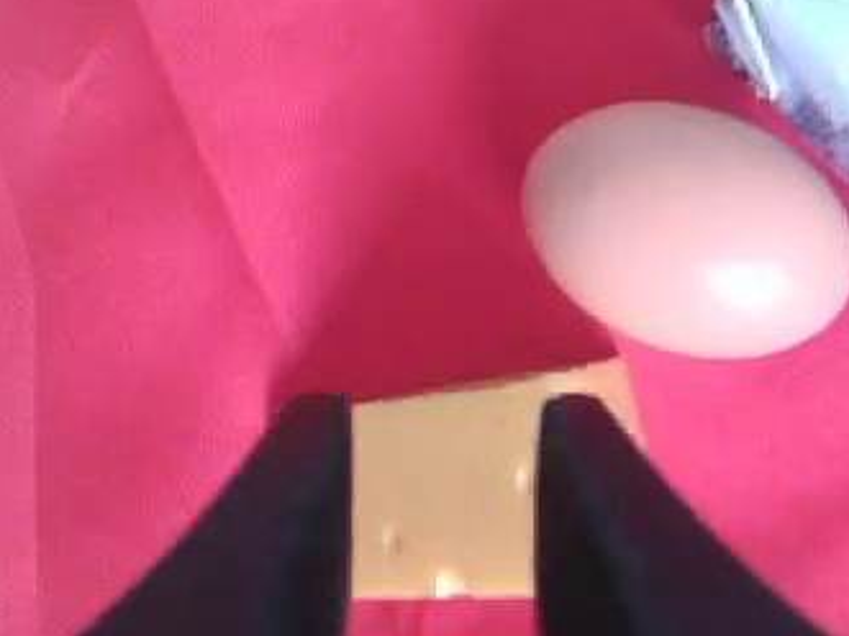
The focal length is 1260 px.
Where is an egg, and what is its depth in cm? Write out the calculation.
Position in the image: (688, 226)
Opposite edges: (659, 351), (719, 112)
Size in the image = sqrt((719 - 659)^2 + (351 - 112)^2) = 246 px
Physical size ≈ 4.3 cm
Distance from the camera = focal length * physical size / size in the image = 1260 * 4.3 / 246 = 22.0 cm
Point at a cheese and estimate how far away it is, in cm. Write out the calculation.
Position in the image: (450, 503)
Opposite edges: (493, 385), (496, 597)
Size in the image = sqrt((496 - 493)^2 + (597 - 385)^2) = 212 px
Physical size ≈ 3.4 cm
Distance from the camera = focal length * physical size / size in the image = 1260 * 3.4 / 212 = 20.2 cm
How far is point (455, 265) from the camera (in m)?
0.249
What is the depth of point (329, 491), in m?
0.114
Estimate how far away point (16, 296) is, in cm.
25.3
